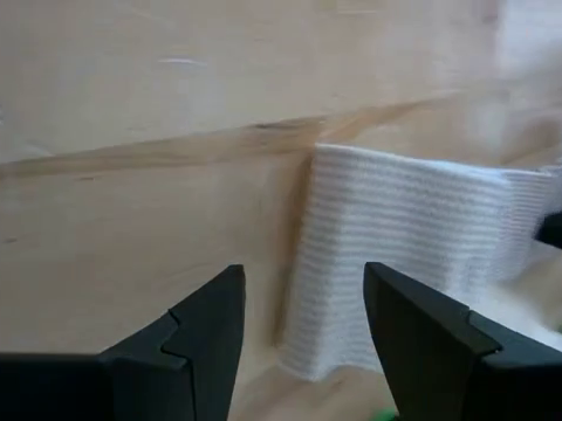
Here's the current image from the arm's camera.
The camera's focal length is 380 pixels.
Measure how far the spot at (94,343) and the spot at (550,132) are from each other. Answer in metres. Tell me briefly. ~0.302 metres
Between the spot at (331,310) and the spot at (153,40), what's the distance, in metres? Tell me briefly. About 0.104 metres.
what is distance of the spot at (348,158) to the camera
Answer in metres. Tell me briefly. It's 0.130 metres away.
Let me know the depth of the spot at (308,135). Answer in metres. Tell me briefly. It's roughly 0.125 metres from the lens.
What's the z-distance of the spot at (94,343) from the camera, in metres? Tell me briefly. I'd say 0.094 metres.
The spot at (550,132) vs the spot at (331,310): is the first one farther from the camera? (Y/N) Y
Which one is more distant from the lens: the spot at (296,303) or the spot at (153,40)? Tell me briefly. The farther one is the spot at (296,303).
